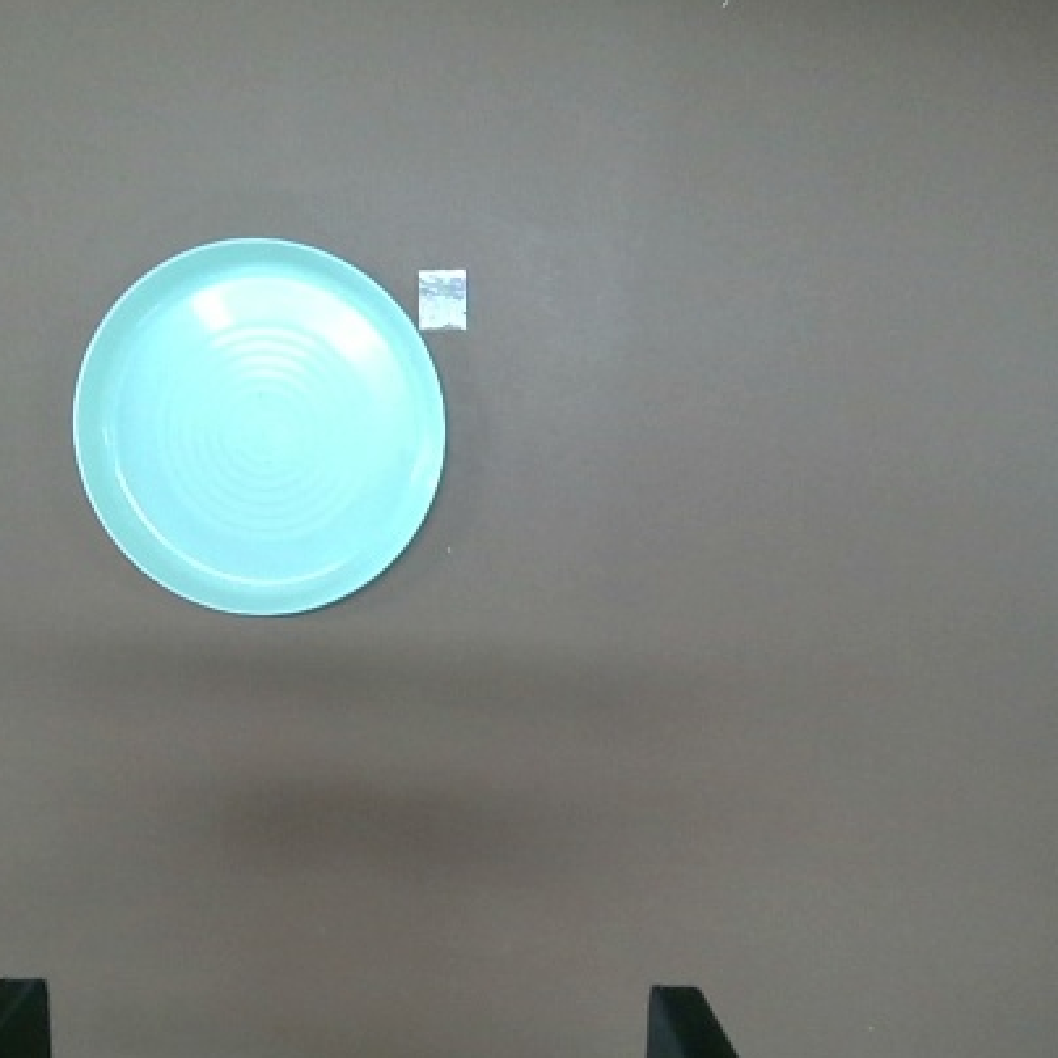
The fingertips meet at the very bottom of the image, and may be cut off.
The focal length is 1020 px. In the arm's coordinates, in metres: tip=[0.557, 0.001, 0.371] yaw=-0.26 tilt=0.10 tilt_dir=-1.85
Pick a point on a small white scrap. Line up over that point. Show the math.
Small white scrap: pixel (441, 284)
Spot straight below the gripper: (397, 606)
Error right in the image: about 0.025 m
Error up in the image: about 0.162 m
Image right, in the arm's axes = (cos(yaw), sin(yaw)) = (cos(-0.26), sin(-0.26)) = (0.966, -0.257)
Image up, in the arm's axes = (-sin(yaw), cos(yaw)) = (0.257, 0.966)
Move = error right * image right + error up * image up = 0.025 * (0.966, -0.257) + 0.162 * (0.257, 0.966) = (0.066, 0.150) m
New position = tip + move = (0.557, 0.001) + (0.066, 0.150) = (0.623, 0.151) m
Distance to move = sqrt(0.066^2 + 0.150^2) = 0.164 m
Lined up before the move (within 0.02 m)? 0.164 >= 0.02, so no
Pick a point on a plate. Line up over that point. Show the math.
Plate: pixel (260, 396)
Spot straight below the gripper: (397, 606)
Error right in the image: about -0.067 m
Error up in the image: about 0.108 m
Image right, in the arm's axes = (cos(yaw), sin(yaw)) = (cos(-0.26), sin(-0.26)) = (0.966, -0.257)
Image up, in the arm's axes = (-sin(yaw), cos(yaw)) = (0.257, 0.966)
Move = error right * image right + error up * image up = -0.067 * (0.966, -0.257) + 0.108 * (0.257, 0.966) = (-0.037, 0.122) m
New position = tip + move = (0.557, 0.001) + (-0.037, 0.122) = (0.520, 0.123) m
Distance to move = sqrt((-0.037)^2 + 0.122^2) = 0.127 m
Lined up before the move (within 0.02 m)? 0.127 >= 0.02, so no
